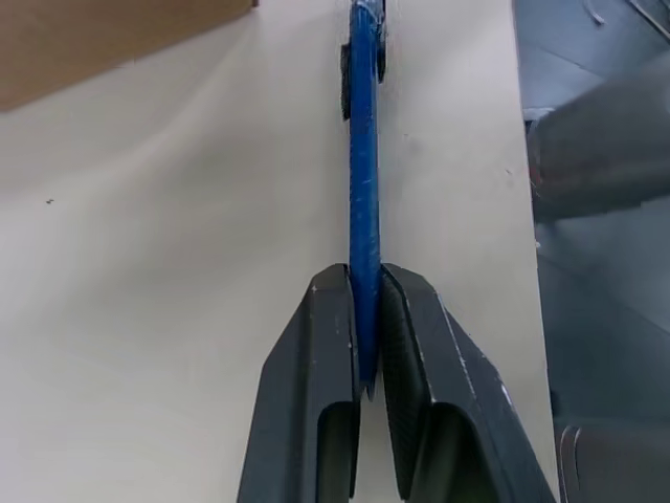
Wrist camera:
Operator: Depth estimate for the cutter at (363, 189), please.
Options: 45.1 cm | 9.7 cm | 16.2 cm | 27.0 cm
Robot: 9.7 cm
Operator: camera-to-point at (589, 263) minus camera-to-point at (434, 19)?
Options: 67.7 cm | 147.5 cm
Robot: 67.7 cm
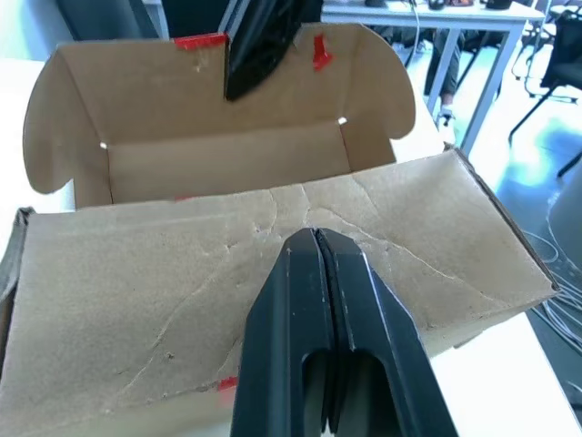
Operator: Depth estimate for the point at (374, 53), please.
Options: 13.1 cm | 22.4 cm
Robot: 22.4 cm
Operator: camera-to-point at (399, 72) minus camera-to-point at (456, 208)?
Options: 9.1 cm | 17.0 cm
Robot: 9.1 cm
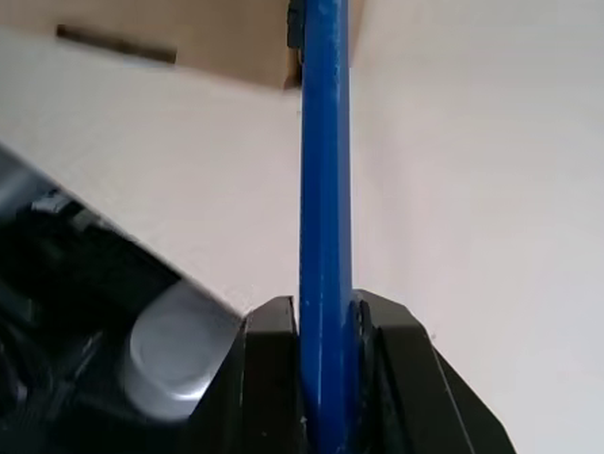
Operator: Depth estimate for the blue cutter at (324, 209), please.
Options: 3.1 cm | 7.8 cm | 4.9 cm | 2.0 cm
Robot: 7.8 cm
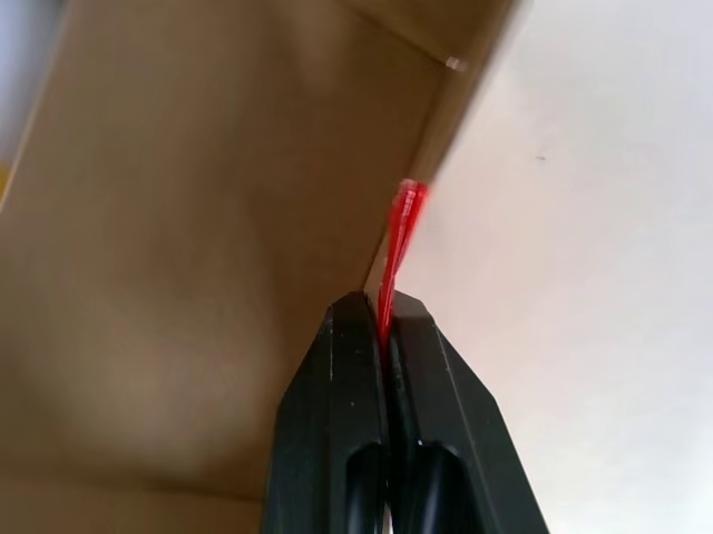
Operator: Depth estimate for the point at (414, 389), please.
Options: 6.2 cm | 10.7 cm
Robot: 6.2 cm
